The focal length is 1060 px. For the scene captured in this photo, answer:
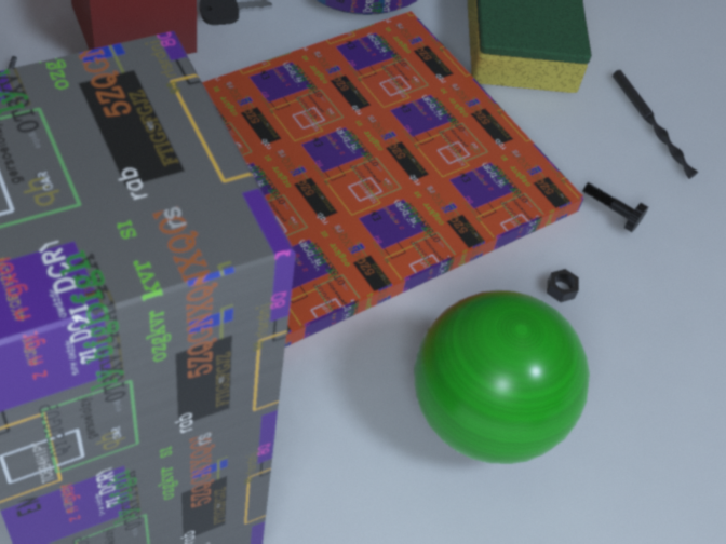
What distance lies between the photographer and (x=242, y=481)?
0.308 meters

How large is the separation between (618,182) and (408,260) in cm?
12.6

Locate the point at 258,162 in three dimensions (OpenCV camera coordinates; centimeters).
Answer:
(-4.8, -5.1, 49.1)

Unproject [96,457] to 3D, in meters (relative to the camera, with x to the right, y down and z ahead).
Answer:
(-0.065, 0.045, 0.257)

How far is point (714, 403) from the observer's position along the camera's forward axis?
455mm

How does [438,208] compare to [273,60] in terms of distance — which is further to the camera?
[273,60]

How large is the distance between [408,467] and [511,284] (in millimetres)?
106

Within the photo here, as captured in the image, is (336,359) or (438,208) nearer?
(336,359)

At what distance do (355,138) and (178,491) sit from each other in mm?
253

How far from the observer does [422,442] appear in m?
0.427

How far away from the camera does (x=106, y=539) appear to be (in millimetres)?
296

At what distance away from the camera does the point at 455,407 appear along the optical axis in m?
0.384

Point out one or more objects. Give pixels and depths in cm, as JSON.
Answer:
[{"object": "nut", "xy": [566, 280], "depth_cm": 48.1}, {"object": "ball", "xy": [501, 377], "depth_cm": 37.7}, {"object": "key", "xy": [228, 10], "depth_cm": 56.3}]

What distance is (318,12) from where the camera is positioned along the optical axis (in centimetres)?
57.5

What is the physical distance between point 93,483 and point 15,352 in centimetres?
6.9

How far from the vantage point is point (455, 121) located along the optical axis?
20.58 inches

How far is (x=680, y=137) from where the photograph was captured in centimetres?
55.0
